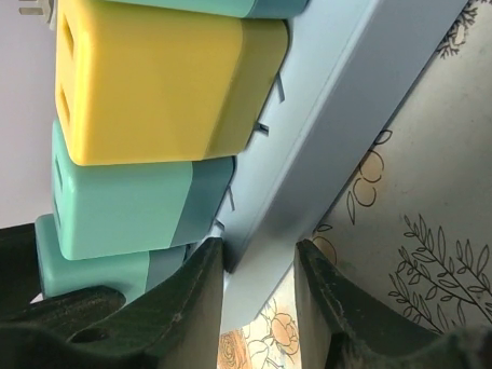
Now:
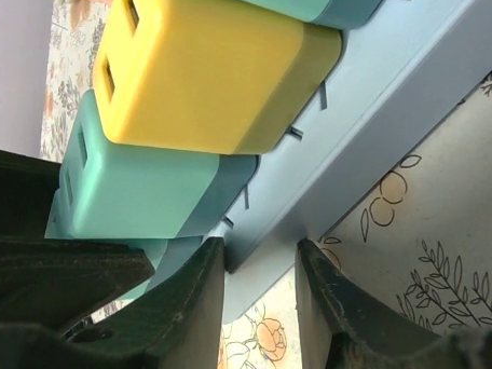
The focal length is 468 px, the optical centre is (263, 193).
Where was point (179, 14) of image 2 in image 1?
[107, 32]
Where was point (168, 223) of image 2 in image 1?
[160, 234]
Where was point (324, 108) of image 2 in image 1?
[282, 100]
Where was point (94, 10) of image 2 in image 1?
hidden
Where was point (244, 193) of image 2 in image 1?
[229, 194]
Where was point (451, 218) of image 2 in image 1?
[428, 189]
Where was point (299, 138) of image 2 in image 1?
[266, 133]
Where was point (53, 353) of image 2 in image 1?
on the gripper
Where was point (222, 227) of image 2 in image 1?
[216, 230]
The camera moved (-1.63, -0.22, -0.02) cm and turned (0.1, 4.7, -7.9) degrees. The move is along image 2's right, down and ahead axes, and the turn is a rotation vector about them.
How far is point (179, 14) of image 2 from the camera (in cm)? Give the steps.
In image 1: (107, 32)
Lens distortion: small
With the camera's turn undone = (107, 32) rotated by (-0.1, -4.7, 7.9) degrees = (88, 5)
Disparity in x = 88 − 179 = -91 px
Pixels from centre = 88 − 263 = -175 px
Depth = (focal length × move right − pixels from centre × move ahead) ÷ disparity = (468 × (-1.63) − (-175) × (-0.02)) ÷ (-91) = (-762.84 − 3.5) ÷ (-91) = -766.34 ÷ (-91) = 8.4 cm
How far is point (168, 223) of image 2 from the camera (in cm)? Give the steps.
In image 1: (160, 234)
Lens distortion: small
With the camera's turn undone = (160, 234) rotated by (-0.1, -4.7, 7.9) degrees = (114, 218)
Disparity in x = 114 − 168 = -54 px
Pixels from centre = 114 − 263 = -149 px
Depth = (focal length × move right − pixels from centre × move ahead) ÷ disparity = (468 × (-1.63) − (-149) × (-0.02)) ÷ (-54) = (-762.84 − 2.98) ÷ (-54) = -765.82 ÷ (-54) = 14.2 cm
